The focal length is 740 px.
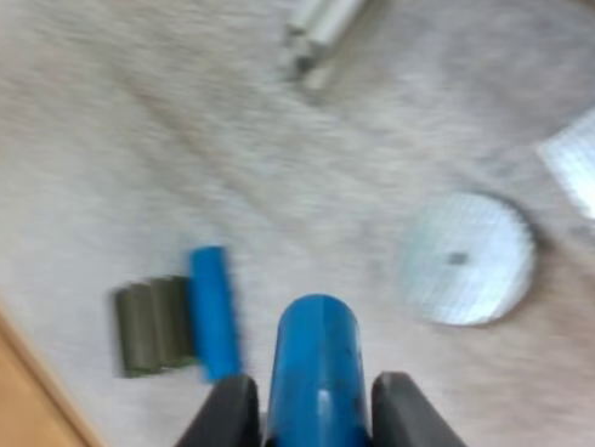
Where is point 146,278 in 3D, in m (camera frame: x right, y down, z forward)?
(-0.080, 0.029, 0.388)

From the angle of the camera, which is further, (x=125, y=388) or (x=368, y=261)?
(x=125, y=388)

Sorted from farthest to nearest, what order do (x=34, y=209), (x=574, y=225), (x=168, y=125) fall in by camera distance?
(x=34, y=209), (x=168, y=125), (x=574, y=225)

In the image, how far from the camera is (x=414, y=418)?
0.309 ft

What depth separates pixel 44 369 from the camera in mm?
417

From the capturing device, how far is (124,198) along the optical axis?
40.6cm

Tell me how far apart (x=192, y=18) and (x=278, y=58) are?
0.066 m

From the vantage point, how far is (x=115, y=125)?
41.8 centimetres

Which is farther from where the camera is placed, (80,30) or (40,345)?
(80,30)

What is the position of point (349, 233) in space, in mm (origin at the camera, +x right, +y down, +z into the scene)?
(23, 5, 332)

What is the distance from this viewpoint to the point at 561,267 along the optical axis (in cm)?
28.4

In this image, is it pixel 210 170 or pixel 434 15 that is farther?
pixel 210 170

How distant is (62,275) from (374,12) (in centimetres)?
22.7

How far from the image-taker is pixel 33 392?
1.370ft

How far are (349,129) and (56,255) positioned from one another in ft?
0.639

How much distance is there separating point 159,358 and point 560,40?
218 millimetres

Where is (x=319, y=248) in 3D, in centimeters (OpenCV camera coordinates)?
(1.0, 1.1, 33.8)

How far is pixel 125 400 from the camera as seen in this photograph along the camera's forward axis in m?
0.382

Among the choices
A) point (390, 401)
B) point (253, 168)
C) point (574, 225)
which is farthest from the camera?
point (253, 168)

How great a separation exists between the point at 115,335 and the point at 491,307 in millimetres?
177

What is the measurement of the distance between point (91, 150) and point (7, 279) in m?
0.097

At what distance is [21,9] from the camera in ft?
1.585

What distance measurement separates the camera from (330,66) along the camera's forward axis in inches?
13.46
